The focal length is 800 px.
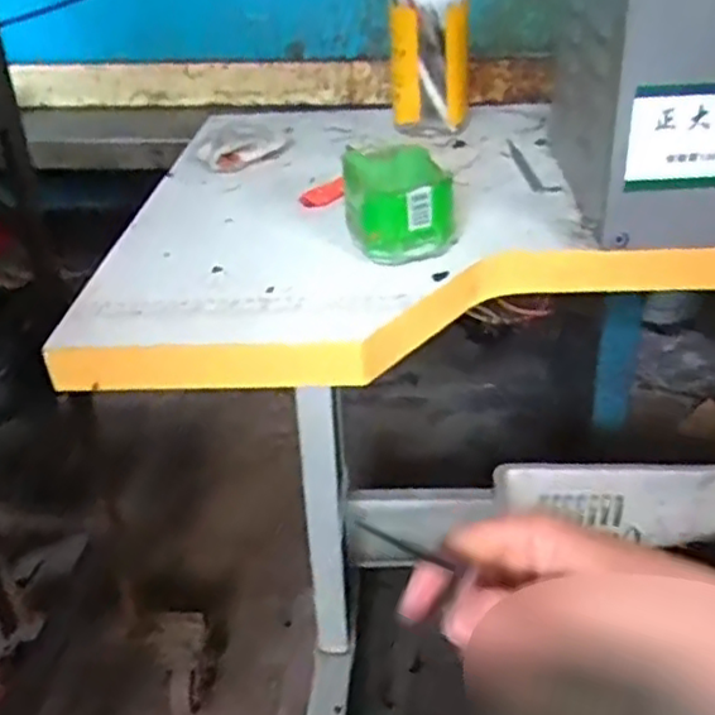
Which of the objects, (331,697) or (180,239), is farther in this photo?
(331,697)

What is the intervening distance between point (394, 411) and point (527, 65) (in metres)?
0.90

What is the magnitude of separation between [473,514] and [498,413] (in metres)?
0.64

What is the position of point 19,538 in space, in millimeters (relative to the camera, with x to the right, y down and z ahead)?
(-428, 229, 1027)

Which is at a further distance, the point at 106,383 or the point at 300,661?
the point at 300,661

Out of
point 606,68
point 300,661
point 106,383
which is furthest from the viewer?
point 300,661

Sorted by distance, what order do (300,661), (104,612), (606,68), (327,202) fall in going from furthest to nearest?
1. (300,661)
2. (104,612)
3. (327,202)
4. (606,68)

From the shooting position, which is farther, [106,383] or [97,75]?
[97,75]

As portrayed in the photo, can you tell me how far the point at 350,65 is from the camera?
1.18m

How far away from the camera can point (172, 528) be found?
4.344 feet

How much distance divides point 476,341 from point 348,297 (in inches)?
52.94

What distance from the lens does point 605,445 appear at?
1.65m

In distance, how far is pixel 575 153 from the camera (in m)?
0.74

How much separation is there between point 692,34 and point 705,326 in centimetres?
132.7

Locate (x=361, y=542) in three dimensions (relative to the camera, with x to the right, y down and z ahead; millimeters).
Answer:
(7, 270, 1166)

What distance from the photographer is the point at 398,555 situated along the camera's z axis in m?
1.16

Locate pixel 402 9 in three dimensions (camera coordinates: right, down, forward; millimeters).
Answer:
(49, -379, 856)

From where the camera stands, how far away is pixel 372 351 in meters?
0.55

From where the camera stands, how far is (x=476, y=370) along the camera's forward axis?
1.94 meters

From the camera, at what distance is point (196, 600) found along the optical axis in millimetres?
1368

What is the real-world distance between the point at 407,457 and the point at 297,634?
62.5 cm

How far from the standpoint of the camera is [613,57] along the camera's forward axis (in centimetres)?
61.9

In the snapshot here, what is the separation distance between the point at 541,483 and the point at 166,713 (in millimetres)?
592
